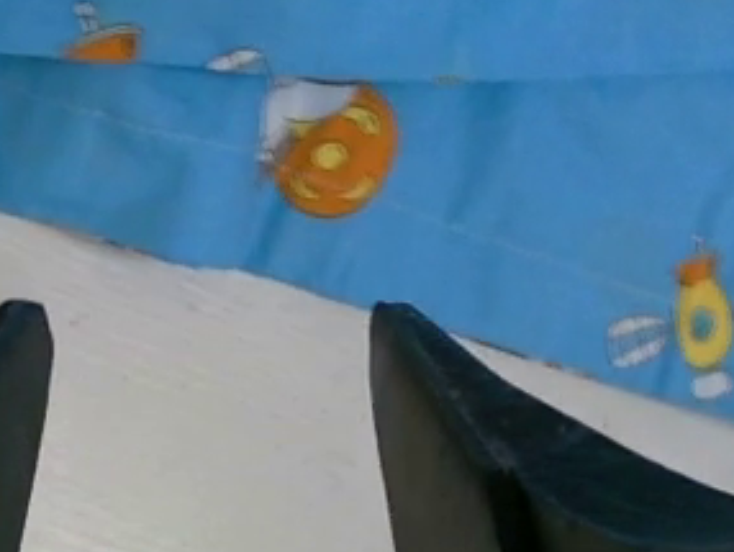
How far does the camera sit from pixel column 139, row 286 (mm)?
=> 240 millimeters
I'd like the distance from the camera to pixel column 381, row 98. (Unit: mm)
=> 258 millimeters
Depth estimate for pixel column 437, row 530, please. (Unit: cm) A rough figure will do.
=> 11 centimeters
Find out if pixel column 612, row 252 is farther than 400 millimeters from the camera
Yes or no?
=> No
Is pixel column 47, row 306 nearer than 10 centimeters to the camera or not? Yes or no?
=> No
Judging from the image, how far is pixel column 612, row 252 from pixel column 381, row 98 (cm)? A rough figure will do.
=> 10 centimeters
